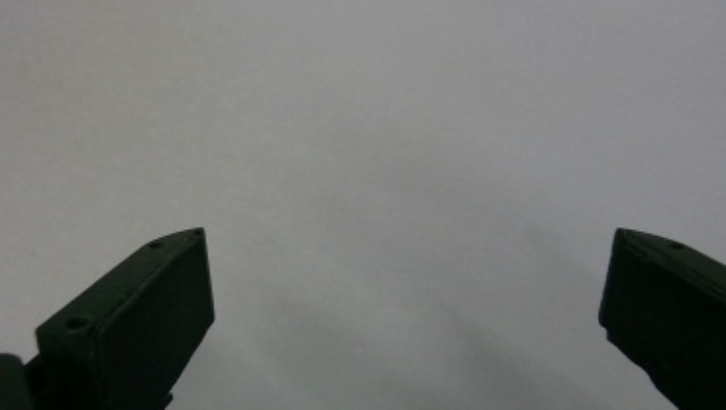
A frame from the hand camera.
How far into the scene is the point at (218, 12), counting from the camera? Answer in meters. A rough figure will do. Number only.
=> 0.20
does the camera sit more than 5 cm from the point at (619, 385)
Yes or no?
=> Yes.
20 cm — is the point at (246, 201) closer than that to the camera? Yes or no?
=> Yes.
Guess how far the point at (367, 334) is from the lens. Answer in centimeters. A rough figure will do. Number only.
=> 12
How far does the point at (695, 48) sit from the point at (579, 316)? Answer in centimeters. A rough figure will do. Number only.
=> 19
